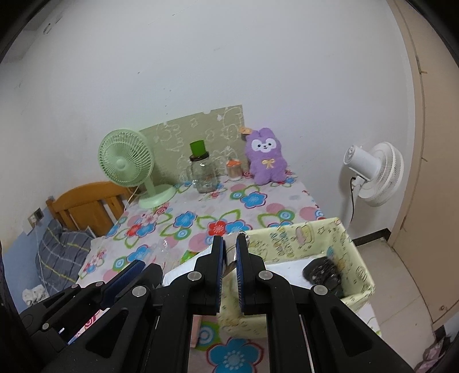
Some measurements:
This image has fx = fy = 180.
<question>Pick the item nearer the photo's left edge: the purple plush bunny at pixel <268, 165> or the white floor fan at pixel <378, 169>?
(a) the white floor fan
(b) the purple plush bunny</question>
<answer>(b) the purple plush bunny</answer>
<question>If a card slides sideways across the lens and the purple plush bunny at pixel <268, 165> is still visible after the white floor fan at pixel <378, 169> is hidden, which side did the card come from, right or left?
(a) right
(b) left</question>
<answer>(a) right</answer>
